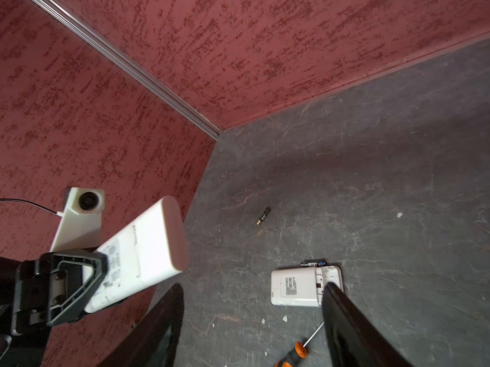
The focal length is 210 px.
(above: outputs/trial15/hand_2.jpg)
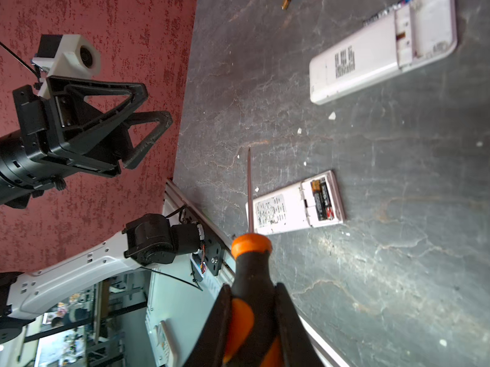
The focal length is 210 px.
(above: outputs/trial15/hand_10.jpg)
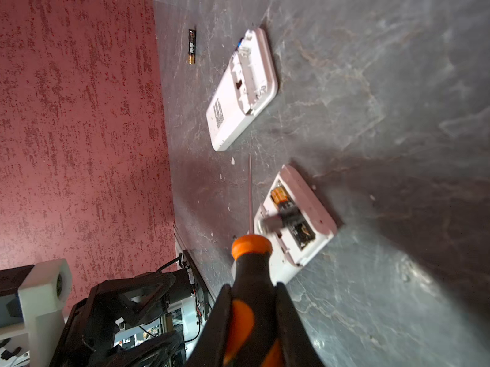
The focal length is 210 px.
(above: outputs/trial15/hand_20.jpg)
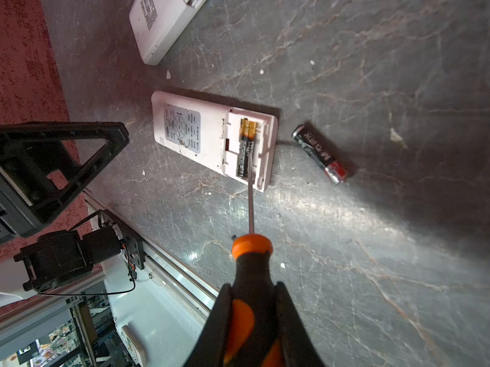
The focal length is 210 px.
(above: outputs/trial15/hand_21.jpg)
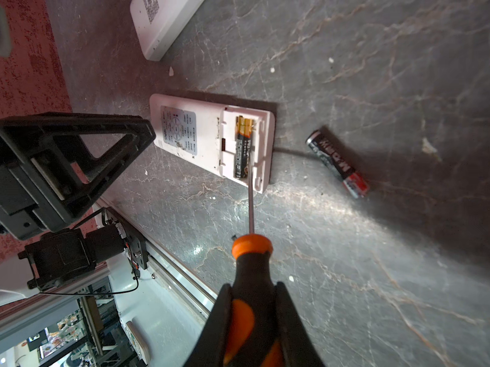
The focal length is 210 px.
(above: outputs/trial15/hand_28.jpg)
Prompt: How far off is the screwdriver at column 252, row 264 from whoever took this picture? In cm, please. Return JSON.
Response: {"estimate_cm": 8.9}

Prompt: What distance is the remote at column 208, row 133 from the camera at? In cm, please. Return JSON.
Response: {"estimate_cm": 16.9}

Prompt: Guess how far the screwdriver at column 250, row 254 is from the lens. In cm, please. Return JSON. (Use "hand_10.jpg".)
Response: {"estimate_cm": 9.4}

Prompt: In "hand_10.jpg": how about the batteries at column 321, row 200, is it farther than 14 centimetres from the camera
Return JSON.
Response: {"estimate": true}

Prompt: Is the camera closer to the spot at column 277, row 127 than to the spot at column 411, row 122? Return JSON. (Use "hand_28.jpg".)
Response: {"estimate": false}

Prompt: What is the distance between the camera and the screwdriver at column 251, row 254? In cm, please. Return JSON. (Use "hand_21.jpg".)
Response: {"estimate_cm": 9.3}

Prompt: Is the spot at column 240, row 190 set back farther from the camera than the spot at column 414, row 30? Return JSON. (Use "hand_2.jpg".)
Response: {"estimate": true}

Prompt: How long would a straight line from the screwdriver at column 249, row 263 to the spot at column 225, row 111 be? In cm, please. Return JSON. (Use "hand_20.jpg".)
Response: {"estimate_cm": 15.1}

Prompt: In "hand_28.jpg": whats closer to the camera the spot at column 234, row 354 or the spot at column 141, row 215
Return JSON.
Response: {"estimate": "spot at column 234, row 354"}

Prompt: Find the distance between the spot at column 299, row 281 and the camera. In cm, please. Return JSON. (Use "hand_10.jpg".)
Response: {"estimate_cm": 27.6}

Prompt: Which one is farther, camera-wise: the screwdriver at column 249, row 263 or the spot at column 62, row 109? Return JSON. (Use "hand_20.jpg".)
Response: {"estimate": "spot at column 62, row 109"}

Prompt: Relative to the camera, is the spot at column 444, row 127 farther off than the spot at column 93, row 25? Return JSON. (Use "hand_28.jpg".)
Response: {"estimate": false}

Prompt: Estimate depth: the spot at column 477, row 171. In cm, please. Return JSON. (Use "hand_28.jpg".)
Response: {"estimate_cm": 8.4}

